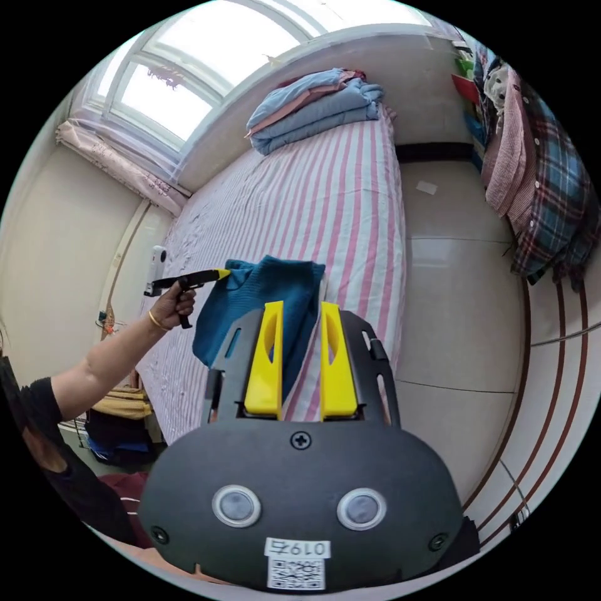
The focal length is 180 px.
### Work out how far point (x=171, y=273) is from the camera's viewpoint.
1.128 m

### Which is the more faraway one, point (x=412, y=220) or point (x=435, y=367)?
Point (x=412, y=220)

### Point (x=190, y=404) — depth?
0.518 m

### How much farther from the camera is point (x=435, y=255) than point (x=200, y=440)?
0.742 m

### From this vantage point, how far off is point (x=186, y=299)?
0.375 m

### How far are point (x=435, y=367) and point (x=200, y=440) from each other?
0.928 m

